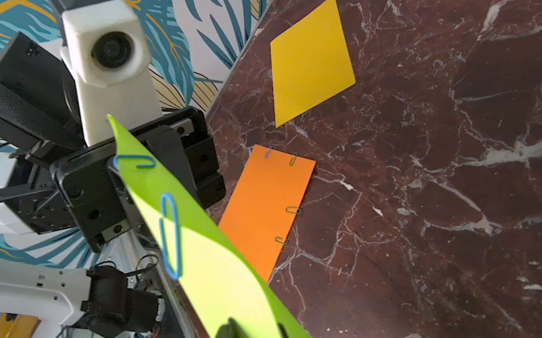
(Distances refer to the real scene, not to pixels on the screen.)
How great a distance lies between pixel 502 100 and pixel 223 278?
359 mm

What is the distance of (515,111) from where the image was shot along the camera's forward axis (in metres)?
0.324

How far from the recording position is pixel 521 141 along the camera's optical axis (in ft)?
1.028

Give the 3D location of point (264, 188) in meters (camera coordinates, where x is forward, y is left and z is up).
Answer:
(0.510, 0.012, -0.029)

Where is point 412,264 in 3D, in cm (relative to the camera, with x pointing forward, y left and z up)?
(33.4, -14.3, -9.1)

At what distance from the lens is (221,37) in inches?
30.20

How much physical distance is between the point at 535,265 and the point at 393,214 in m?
0.122

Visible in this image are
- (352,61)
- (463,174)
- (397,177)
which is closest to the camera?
(463,174)

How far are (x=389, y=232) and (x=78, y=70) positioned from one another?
32.9 centimetres

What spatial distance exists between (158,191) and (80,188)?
9.4cm

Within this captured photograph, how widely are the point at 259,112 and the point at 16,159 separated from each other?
1.287ft

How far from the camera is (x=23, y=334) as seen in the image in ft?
2.891

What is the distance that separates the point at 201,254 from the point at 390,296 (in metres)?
0.295

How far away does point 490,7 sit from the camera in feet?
1.242

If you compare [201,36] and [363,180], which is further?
[201,36]

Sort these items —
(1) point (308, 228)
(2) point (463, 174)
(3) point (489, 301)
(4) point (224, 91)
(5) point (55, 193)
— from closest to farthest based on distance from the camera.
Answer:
(5) point (55, 193)
(3) point (489, 301)
(2) point (463, 174)
(1) point (308, 228)
(4) point (224, 91)

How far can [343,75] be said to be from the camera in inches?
19.25

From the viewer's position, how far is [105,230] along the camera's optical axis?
0.196 metres

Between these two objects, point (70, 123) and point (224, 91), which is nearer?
point (70, 123)

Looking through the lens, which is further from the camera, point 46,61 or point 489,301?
point 489,301

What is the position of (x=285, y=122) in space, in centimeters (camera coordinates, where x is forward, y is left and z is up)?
(53.6, -2.2, 7.5)

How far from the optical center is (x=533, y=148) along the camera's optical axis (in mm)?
305

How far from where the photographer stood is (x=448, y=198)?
33.5 cm
